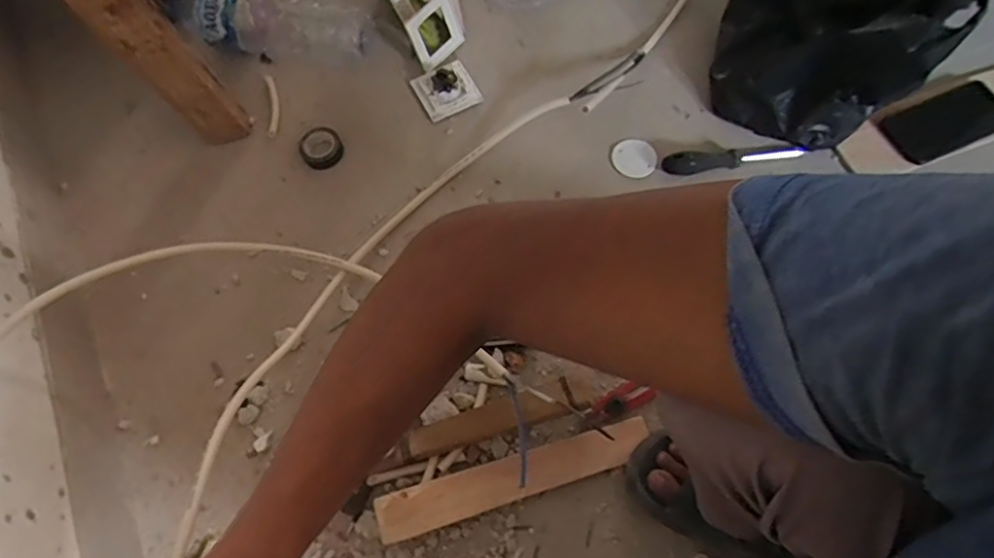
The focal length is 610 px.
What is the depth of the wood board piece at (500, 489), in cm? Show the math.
Edge pixels: (375, 519), (647, 434)
Actual span ~ 31.6 cm
Apparent span = sqrt((647 - 375)**2 + (519 - 434)**2) = 285 px
Depth = focal length * actual span / apparent span = 610 * 31.6 / 285 = 67.6 cm
